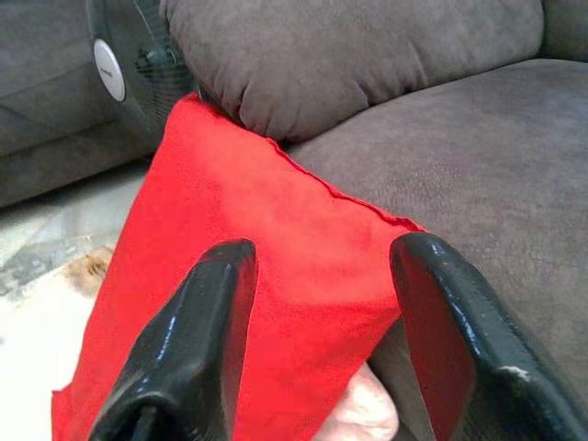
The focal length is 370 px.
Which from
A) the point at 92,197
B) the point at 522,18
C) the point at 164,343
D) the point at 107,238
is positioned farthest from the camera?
the point at 92,197

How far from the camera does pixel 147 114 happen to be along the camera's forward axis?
0.668 meters

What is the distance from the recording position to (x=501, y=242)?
28.6 cm

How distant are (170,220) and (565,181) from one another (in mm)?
363

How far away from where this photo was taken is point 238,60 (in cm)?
38.1

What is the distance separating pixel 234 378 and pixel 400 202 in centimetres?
27.9

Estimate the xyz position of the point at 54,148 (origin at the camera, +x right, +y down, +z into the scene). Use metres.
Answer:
(-0.554, -0.155, 0.861)

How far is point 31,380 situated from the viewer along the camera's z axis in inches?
25.87

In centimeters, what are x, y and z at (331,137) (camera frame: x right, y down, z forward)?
(4.3, -8.8, 41.9)

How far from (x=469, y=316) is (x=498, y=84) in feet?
1.644

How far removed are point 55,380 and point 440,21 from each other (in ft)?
2.746

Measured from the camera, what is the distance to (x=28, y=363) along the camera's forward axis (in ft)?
2.232

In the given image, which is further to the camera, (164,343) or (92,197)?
(92,197)

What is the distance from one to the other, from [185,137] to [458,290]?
0.394 metres

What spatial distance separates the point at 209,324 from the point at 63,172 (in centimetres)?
101.0

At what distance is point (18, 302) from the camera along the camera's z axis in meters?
0.778

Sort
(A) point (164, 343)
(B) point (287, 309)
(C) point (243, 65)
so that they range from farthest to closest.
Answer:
(C) point (243, 65) > (B) point (287, 309) > (A) point (164, 343)

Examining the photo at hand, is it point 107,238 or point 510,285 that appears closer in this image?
point 510,285

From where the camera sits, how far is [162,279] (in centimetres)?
35.7

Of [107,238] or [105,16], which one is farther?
[107,238]

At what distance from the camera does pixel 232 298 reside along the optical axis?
0.071 m

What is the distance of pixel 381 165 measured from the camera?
366mm

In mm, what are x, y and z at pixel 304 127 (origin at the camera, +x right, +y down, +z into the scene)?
(13, -98, 411)
